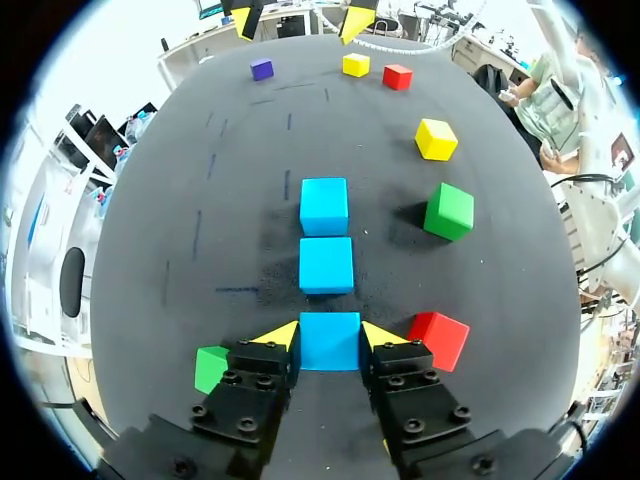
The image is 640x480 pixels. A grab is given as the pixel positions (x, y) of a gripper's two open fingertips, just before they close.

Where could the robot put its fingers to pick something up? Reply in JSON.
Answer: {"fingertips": [[288, 272], [366, 270]]}

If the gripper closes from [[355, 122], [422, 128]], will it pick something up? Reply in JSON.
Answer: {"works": false, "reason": "slips"}

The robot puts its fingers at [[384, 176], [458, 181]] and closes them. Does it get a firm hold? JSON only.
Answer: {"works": false, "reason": "misses"}

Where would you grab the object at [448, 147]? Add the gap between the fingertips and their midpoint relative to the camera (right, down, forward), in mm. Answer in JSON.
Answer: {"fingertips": [[398, 128], [464, 163]], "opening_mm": 77, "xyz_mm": [105, -101, 178]}

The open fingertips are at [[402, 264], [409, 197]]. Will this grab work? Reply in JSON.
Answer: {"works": false, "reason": "misses"}

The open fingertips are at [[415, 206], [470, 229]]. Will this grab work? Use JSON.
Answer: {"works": true}

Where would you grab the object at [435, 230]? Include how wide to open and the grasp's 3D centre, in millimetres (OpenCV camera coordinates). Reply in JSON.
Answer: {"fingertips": [[409, 211], [471, 243]], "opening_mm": 59, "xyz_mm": [88, -13, 148]}

